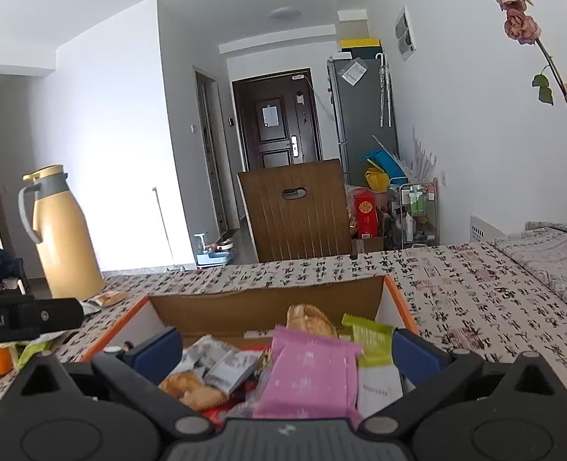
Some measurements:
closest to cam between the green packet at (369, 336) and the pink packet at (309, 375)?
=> the pink packet
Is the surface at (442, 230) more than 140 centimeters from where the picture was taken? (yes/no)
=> yes
